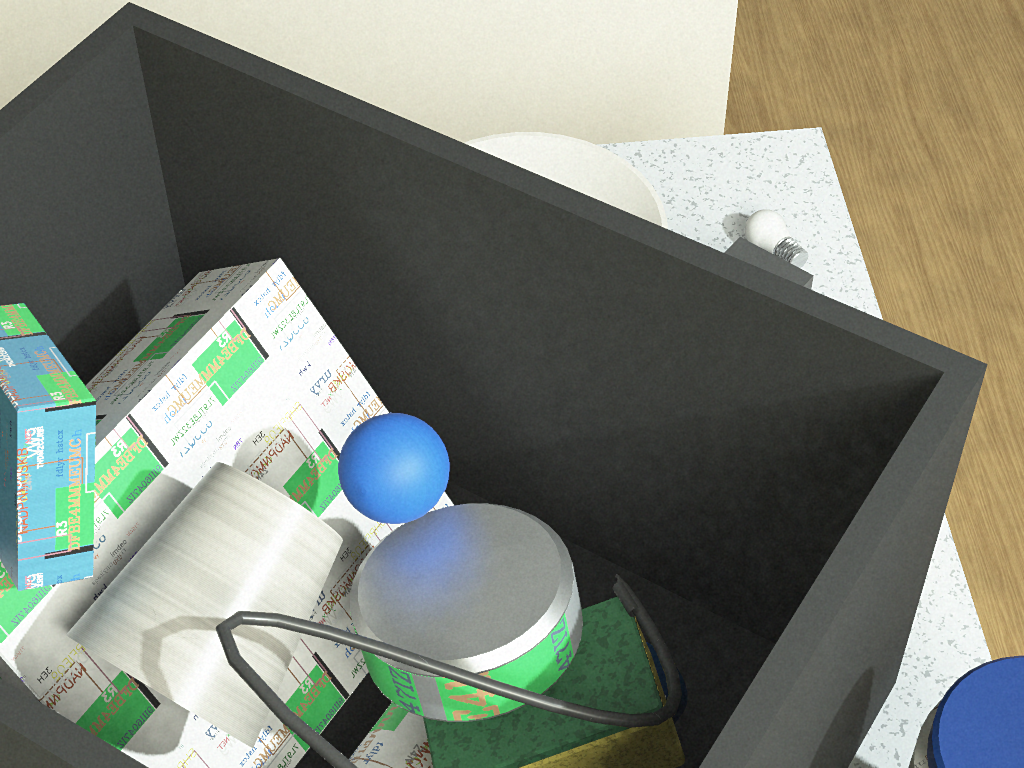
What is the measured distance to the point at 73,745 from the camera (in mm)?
579

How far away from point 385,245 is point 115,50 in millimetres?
142

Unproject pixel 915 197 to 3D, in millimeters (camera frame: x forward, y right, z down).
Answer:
(2199, 474, -219)

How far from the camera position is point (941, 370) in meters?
0.677

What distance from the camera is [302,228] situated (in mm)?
839

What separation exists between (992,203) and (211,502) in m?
1.673

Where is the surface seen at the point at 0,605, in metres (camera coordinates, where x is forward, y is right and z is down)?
(0.690, -0.189, 0.082)

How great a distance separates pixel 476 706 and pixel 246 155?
0.925 ft

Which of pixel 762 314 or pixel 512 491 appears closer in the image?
pixel 762 314

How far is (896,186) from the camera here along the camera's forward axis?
2211 millimetres

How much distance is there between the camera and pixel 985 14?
241.8 centimetres

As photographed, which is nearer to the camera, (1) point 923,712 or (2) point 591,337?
(2) point 591,337

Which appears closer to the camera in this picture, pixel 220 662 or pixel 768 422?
pixel 220 662

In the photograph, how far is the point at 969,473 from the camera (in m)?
1.934

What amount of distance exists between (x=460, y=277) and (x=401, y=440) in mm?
119

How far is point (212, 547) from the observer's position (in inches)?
26.43

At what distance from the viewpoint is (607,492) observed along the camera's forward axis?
2.783 ft
